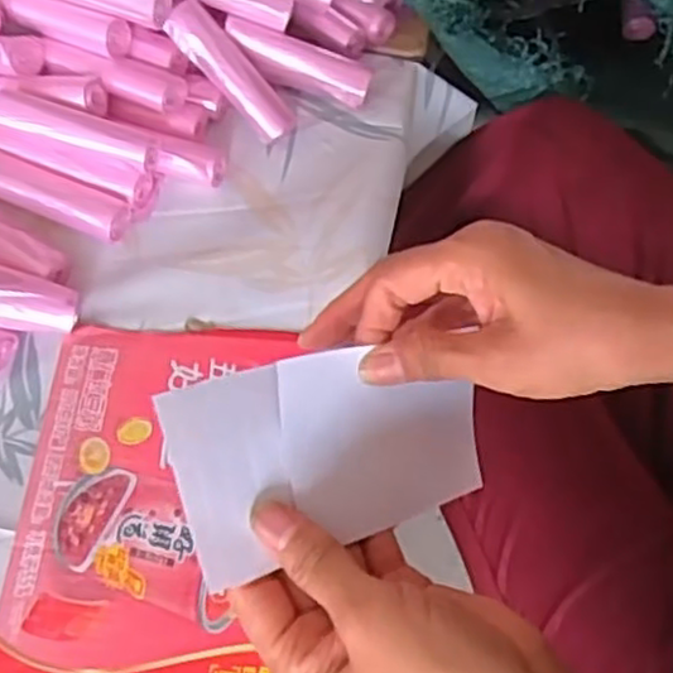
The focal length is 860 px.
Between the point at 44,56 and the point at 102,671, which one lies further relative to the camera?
the point at 44,56

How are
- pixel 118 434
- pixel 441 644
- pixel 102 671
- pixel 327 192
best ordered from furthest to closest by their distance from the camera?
pixel 327 192 > pixel 118 434 > pixel 102 671 > pixel 441 644

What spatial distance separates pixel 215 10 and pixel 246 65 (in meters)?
0.047

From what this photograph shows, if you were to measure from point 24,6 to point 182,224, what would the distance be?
7.81 inches

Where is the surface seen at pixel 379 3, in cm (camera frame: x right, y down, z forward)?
(3.5, -27.2, 69.8)

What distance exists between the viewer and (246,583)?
1.118 ft

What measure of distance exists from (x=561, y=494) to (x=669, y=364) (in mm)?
174

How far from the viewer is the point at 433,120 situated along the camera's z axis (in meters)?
0.726

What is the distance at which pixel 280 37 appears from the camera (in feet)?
2.154

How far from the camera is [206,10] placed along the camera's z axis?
2.108ft

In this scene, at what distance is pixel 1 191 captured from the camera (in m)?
0.629

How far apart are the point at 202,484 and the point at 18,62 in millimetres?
433

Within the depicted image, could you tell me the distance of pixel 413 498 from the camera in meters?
0.390

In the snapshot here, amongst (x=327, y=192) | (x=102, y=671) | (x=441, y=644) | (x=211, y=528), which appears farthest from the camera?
(x=327, y=192)

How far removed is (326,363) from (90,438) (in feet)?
0.830

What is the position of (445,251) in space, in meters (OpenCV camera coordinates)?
(0.045, -0.035, 0.355)

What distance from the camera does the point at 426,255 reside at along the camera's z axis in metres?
0.361

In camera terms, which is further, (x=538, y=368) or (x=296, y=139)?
(x=296, y=139)

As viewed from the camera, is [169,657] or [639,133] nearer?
[169,657]

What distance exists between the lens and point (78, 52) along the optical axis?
63.7cm

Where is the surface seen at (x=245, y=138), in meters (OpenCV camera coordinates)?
(-0.069, -0.152, 0.659)

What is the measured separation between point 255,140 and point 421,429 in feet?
1.116

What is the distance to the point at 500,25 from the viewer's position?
0.669 meters
